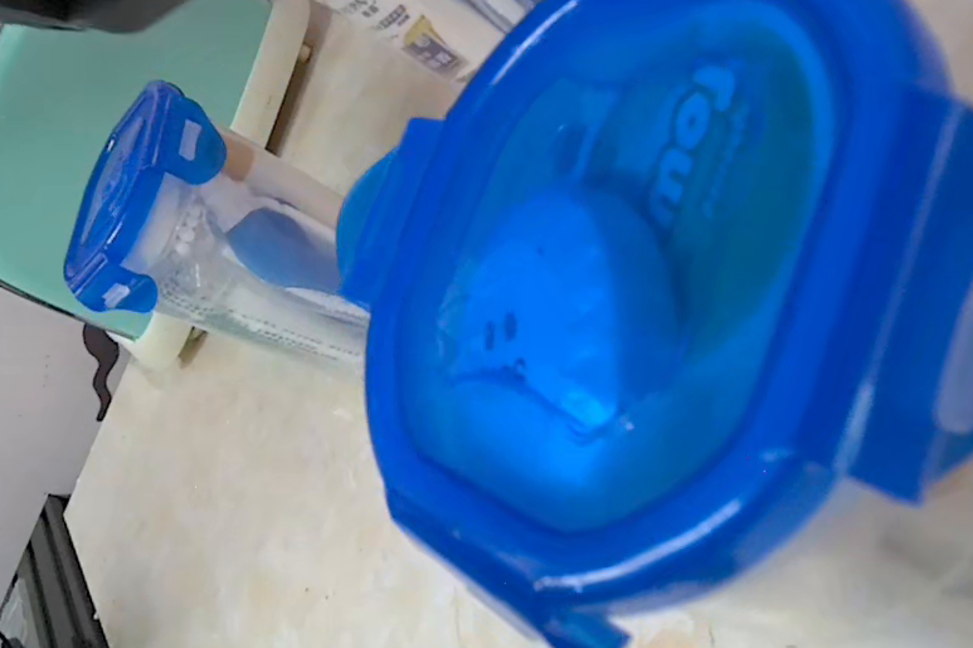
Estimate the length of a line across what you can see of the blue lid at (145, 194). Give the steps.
Actual span ≈ 8.2 cm
Endpoints: (91, 307), (191, 100)
Span in pixels = √((191 − 91)² + (307 − 100)²) = 230 px
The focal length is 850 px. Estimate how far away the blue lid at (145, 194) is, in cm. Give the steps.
Distance from the camera = focal length × actual span ÷ span in pixels = 850 × 8.2 ÷ 230 = 30.3 cm
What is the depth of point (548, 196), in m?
0.117
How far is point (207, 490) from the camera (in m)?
0.523
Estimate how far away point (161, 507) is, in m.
0.573
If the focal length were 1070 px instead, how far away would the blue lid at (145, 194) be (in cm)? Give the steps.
Distance from the camera = focal length × actual span ÷ span in pixels = 1070 × 8.2 ÷ 230 = 38.1 cm
